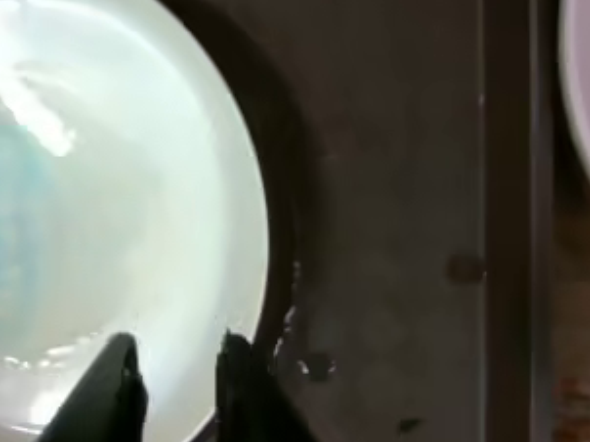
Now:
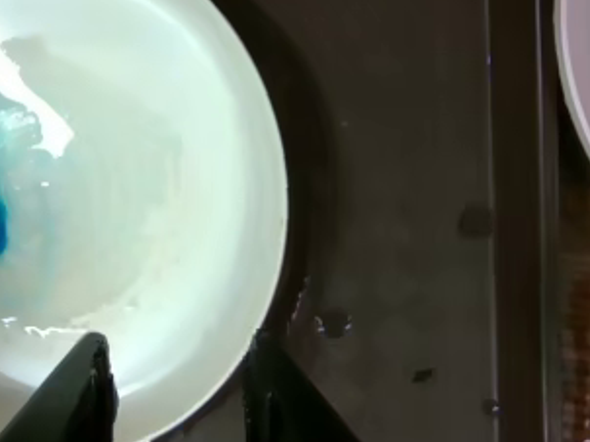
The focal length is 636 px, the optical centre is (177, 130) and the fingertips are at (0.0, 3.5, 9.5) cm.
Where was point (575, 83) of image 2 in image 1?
[581, 110]
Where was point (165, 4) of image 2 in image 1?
[143, 32]
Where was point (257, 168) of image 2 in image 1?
[237, 203]
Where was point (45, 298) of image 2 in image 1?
[25, 331]
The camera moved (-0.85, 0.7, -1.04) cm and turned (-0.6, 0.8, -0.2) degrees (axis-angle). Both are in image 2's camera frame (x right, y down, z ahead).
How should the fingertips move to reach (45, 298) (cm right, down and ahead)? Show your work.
Match in image 1: (25, 331)
Lens distortion: small
Corrected for the turn = (25, 331) rotated by (0.6, -0.8, 0.2) degrees = (15, 324)
Parallax in x = 15 - 45 = -30 px
Pixels from centre = 15 - 177 = -162 px
Depth = (focal length * move right - pixels from centre * move ahead) / parallax = (636 * (-0.85) - (-162) * (-1.04)) / (-30) = (-540.6 - 168.48) / (-30) = -709.08 / (-30) = 23.6 cm
Right of the camera = (x - centre x) * depth / focal length = (45 - 177) * 23.6 / 636 = -4.9 cm
Down from the camera = (y - centre y) * depth / focal length = (298 - 130) * 23.6 / 636 = 6.2 cm
Offset = (right, down, depth) - fingertips = (-4.9, 6.2, 23.6) - (0.0, 3.5, 9.5) = (-4.9, 2.7, 14.1) cm
Is that point where the fingertips would close? no
